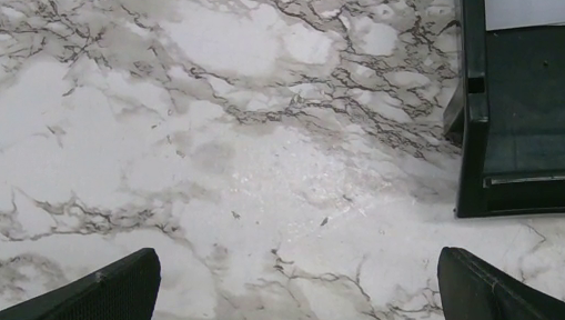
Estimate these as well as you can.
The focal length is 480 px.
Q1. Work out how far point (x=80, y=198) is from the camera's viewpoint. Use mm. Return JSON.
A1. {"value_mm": 325}

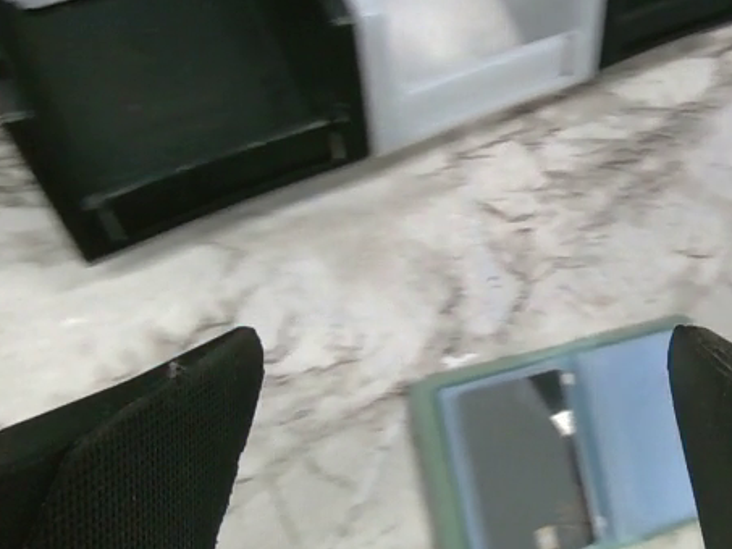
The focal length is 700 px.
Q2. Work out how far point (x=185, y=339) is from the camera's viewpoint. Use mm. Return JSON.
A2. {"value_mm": 312}

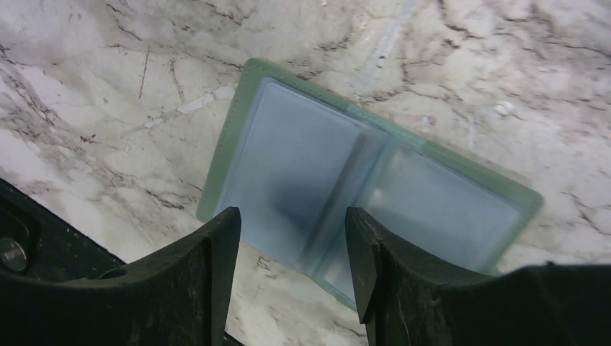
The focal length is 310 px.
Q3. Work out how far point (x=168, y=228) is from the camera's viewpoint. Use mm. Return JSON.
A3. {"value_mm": 214}

